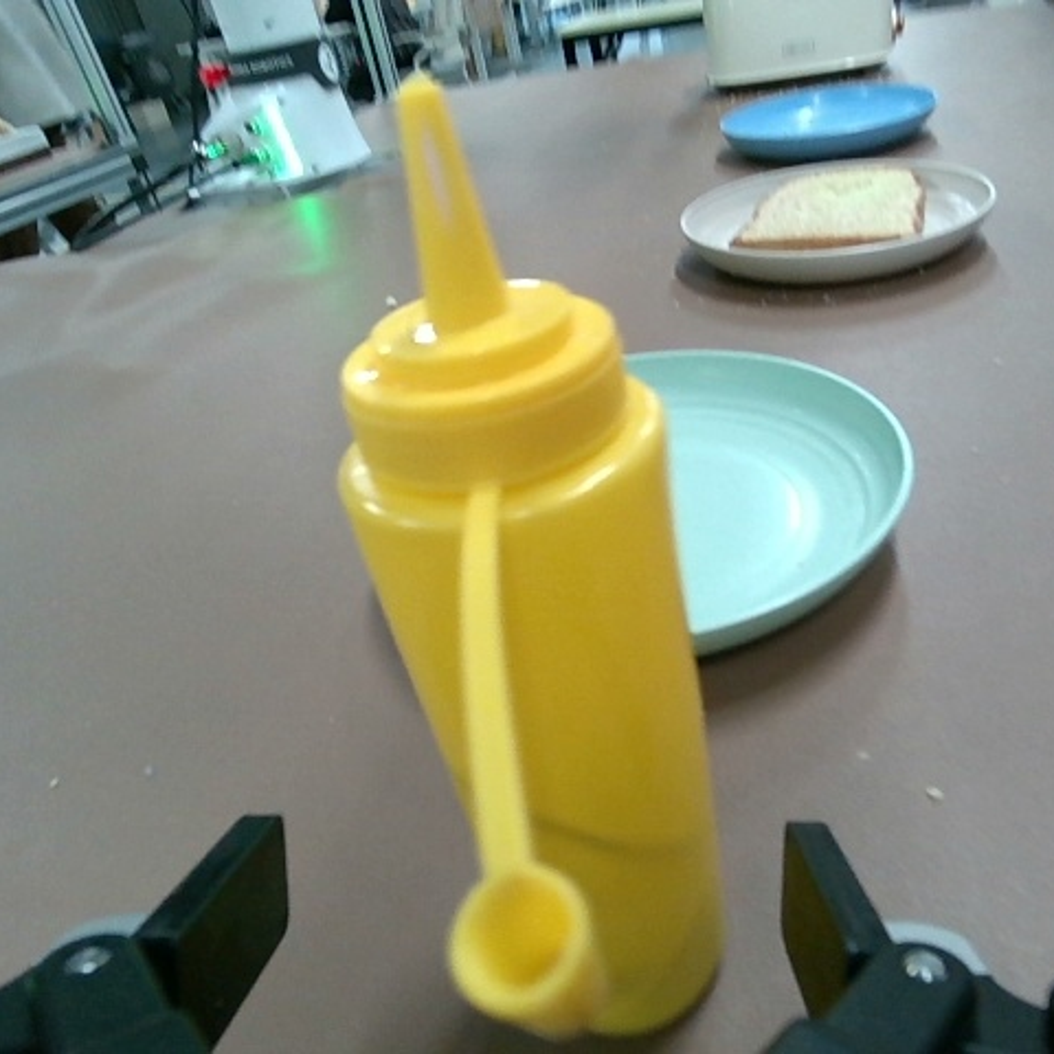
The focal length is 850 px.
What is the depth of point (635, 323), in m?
0.507
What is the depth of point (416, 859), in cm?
22.5
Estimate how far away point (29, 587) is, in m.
0.369
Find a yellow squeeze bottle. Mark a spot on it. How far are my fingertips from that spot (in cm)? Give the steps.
Where the fingertips would meet: at (542, 840), depth ≈ 16.4 cm
Yellow squeeze bottle: at (501, 473), depth ≈ 10.1 cm
Ahead = object depth − fingertip depth = 10.1 − 16.4 = -6.3 cm
Right of the fingertips ≈ -0.1 cm
Down from the fingertips ≈ -6.7 cm
Total distance = √(ahead² + right² + down²) = √((-6.3)² + (-0.1)² + (-6.7)²) = 9.2 cm
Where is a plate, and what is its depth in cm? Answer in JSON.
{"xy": [791, 460], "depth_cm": 34.4}
